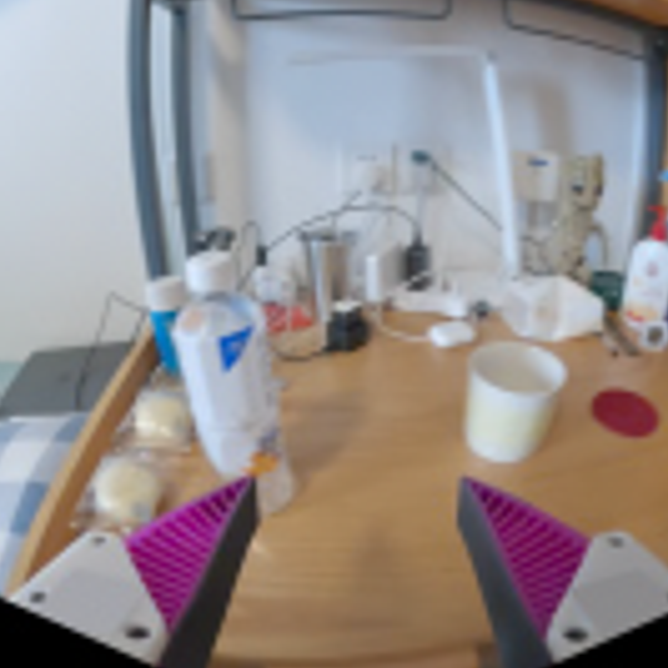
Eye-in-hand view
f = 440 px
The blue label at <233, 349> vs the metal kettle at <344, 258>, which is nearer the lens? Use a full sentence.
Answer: Between the blue label at <233, 349> and the metal kettle at <344, 258>, the one that comes first in depth is the blue label.
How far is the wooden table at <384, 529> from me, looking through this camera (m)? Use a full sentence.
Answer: In this image, the depth of the wooden table at <384, 529> is roughly 0.319 m.
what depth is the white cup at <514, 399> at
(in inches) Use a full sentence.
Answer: The camera is separated from the white cup at <514, 399> by 12.8 in.
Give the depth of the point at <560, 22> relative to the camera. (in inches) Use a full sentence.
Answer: The camera sees the point at <560, 22> at a depth of 20.8 in.
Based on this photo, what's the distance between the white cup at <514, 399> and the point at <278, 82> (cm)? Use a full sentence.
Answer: The actual distance between the white cup at <514, 399> and the point at <278, 82> is close to 55.8 cm.
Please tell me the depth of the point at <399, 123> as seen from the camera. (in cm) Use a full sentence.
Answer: From the viewpoint of this photo, the point at <399, 123> is 62.2 cm away.
